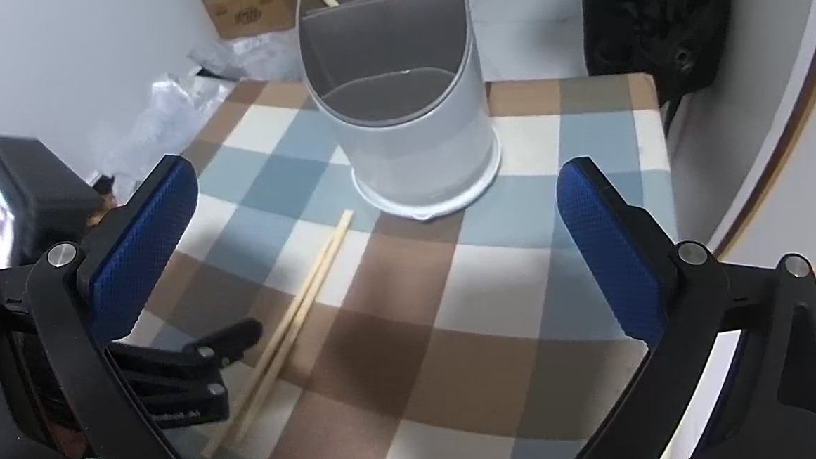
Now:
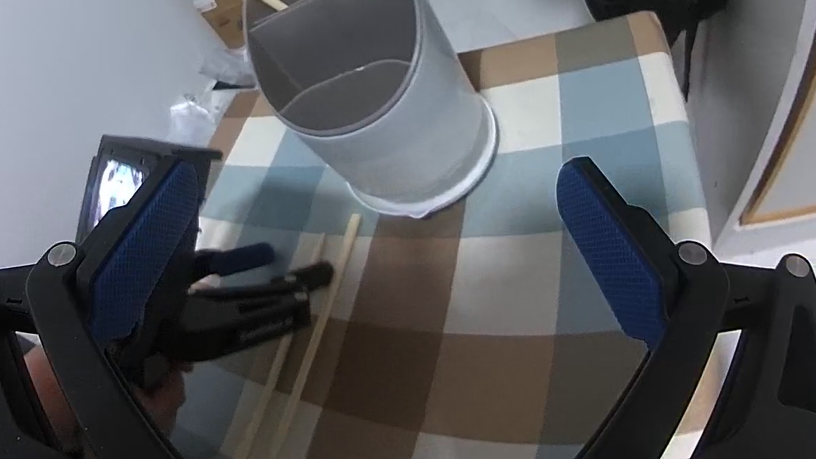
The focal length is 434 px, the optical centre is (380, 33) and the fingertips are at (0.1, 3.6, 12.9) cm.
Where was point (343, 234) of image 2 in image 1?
[336, 227]
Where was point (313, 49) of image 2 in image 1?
[357, 48]
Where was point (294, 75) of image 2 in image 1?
[330, 68]
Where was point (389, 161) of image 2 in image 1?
[408, 161]
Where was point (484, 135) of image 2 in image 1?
[490, 156]
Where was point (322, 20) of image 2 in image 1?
[372, 22]
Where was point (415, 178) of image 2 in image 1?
[425, 182]
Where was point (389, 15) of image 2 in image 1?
[438, 30]
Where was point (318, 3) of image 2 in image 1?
[372, 7]
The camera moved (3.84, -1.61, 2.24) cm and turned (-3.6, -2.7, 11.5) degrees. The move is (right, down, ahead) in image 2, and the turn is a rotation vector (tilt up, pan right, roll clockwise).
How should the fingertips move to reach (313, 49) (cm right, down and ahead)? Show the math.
Same point in image 1: (357, 48)
Lens distortion: small
Corrected for the turn = (357, 48) rotated by (3.6, 2.7, -11.5) degrees = (378, 23)
Shift in x = 378 - 313 = 65 px
Pixels from centre = 378 - 380 = -2 px
Depth = (focal length * move right - pixels from centre * move ahead) / shift = (434 * 3.84 - (-2) * 2.24) / 65 = (1666.56 - (-4.48)) / 65 = 1671.04 / 65 = 25.7 cm
Right of the camera = (x - centre x) * depth / focal length = (313 - 380) * 25.7 / 434 = -4.0 cm
Down from the camera = (y - centre y) * depth / focal length = (49 - 33) * 25.7 / 434 = 0.9 cm
Offset = (right, down, depth) - fingertips = (-4.0, 0.9, 25.7) - (0.1, 3.6, 12.9) = (-4.1, -2.7, 12.8) cm
Between the fingers? no
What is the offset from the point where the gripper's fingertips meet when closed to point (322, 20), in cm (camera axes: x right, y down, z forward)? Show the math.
Same point in image 1: (372, 22)
Lens distortion: small
Corrected for the turn = (372, 22) rotated by (3.6, 2.7, -11.5) degrees = (388, -5)
Shift in x = 388 - 322 = 66 px
Pixels from centre = 388 - 380 = 8 px
Depth = (focal length * move right - pixels from centre * move ahead) / shift = (434 * 3.84 - 8 * 2.24) / 66 = (1666.56 - 17.92) / 66 = 1648.64 / 66 = 25.0 cm
Right of the camera = (x - centre x) * depth / focal length = (322 - 380) * 25.0 / 434 = -3.3 cm
Down from the camera = (y - centre y) * depth / focal length = (20 - 33) * 25.0 / 434 = -0.7 cm
Offset = (right, down, depth) - fingertips = (-3.3, -0.7, 25.0) - (0.1, 3.6, 12.9) = (-3.4, -4.3, 12.1) cm
Between the fingers? no
